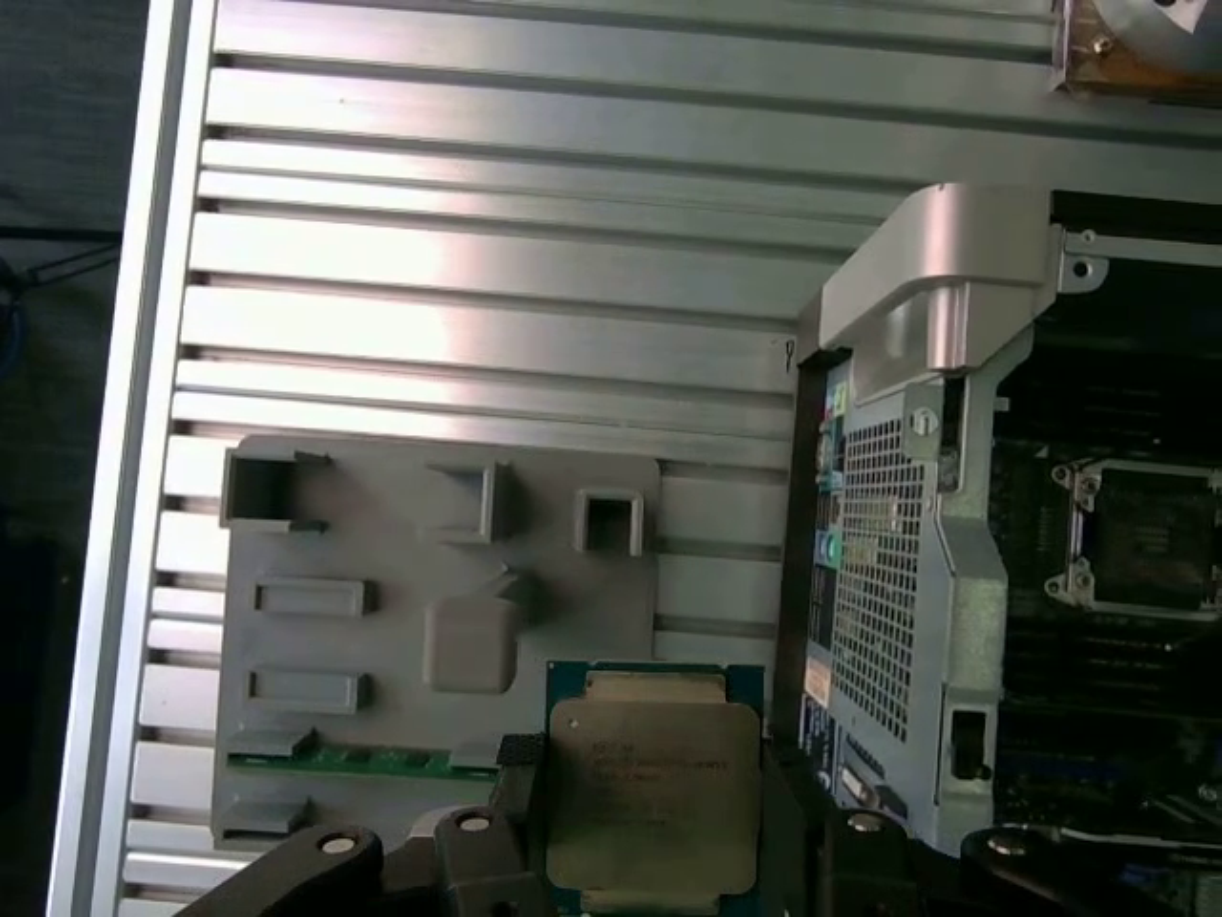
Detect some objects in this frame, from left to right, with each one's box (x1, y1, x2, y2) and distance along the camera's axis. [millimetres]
- gray plastic tray: [212, 437, 661, 846]; 385 mm
- green RAM module: [227, 745, 496, 783]; 364 mm

